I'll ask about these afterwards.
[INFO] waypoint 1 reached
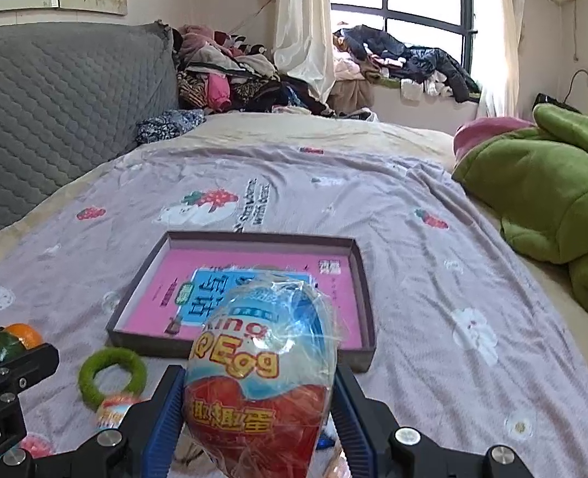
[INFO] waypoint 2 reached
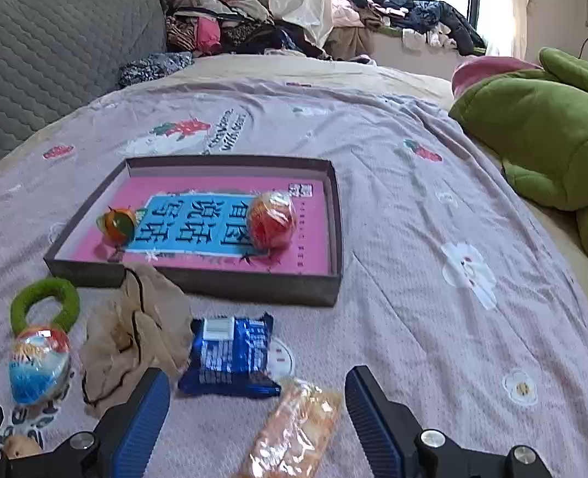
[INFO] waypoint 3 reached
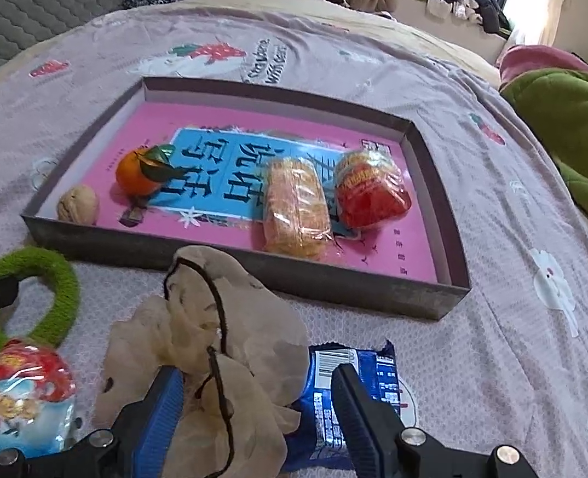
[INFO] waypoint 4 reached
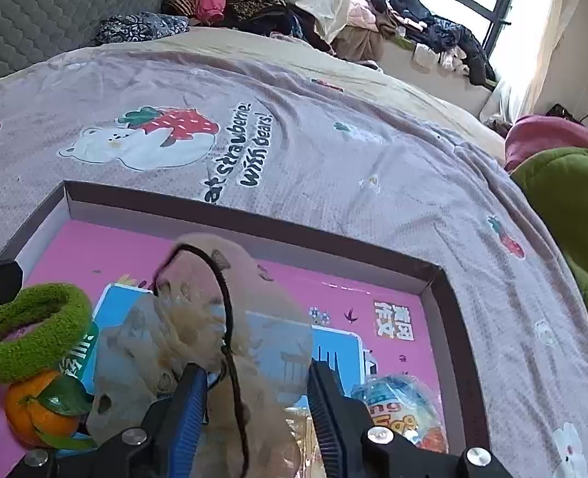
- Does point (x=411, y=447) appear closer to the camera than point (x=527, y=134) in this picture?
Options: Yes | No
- Yes
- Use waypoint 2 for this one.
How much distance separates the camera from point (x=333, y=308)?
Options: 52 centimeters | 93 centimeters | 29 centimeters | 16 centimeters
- 29 centimeters
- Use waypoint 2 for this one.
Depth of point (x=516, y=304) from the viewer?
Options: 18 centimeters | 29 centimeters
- 29 centimeters
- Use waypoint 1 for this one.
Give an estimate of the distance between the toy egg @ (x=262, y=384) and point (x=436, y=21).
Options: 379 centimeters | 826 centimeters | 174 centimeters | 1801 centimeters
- 379 centimeters
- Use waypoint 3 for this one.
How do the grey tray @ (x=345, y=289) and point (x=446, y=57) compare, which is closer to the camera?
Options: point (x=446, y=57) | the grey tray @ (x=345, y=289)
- the grey tray @ (x=345, y=289)
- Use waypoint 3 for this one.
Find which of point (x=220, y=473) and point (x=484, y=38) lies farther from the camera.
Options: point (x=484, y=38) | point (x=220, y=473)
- point (x=484, y=38)
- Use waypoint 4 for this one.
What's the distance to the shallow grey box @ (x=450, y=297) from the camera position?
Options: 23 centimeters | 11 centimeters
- 23 centimeters
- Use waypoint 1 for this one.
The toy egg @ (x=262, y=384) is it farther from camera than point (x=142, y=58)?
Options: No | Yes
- No
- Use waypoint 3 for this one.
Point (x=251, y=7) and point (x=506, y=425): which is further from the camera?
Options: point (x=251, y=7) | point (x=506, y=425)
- point (x=251, y=7)
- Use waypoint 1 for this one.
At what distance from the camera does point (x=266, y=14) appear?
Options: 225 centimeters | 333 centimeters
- 225 centimeters
